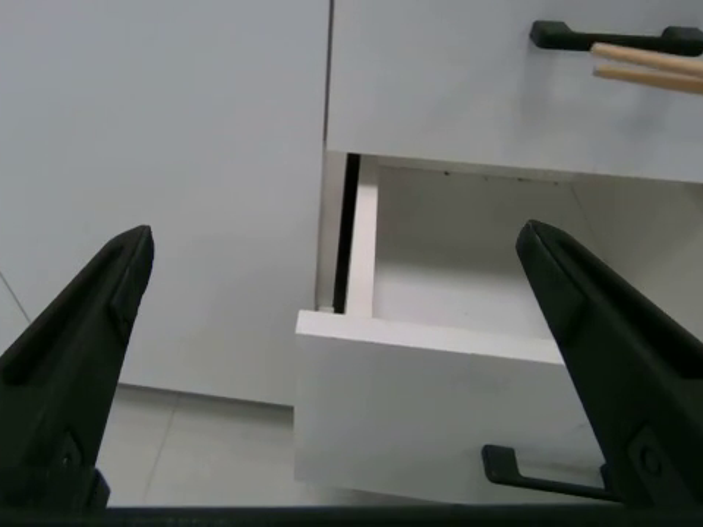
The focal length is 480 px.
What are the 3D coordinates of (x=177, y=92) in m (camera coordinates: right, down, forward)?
(-0.141, -0.138, 0.380)

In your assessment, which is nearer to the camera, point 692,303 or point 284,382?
point 692,303

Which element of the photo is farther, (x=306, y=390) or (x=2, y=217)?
(x=2, y=217)

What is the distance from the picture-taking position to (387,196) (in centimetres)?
65.9

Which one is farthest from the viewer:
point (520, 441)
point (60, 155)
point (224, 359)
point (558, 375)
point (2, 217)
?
point (224, 359)

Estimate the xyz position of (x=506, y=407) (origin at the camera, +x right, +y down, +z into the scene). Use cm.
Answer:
(9.8, 9.3, 31.7)

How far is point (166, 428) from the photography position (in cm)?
70.0

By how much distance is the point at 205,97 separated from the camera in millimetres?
382

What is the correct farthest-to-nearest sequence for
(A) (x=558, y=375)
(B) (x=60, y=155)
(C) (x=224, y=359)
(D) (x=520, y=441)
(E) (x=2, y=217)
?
(C) (x=224, y=359) > (E) (x=2, y=217) > (B) (x=60, y=155) > (D) (x=520, y=441) > (A) (x=558, y=375)

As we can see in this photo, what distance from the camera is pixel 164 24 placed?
1.130ft

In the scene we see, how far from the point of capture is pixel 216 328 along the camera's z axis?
576 mm

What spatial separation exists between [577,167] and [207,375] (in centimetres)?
50.3

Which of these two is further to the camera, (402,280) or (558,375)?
(402,280)

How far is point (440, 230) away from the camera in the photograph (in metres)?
0.620

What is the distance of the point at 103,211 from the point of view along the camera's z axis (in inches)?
18.28

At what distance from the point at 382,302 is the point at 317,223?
0.124m

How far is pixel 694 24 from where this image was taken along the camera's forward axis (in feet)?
1.131

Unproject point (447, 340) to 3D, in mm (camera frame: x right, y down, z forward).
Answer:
(55, 45, 287)

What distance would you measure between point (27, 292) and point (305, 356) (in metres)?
0.453

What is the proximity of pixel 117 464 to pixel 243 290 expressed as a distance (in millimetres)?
367

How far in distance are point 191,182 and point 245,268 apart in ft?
0.371

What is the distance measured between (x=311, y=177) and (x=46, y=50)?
9.27 inches

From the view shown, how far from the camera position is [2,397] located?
0.230ft
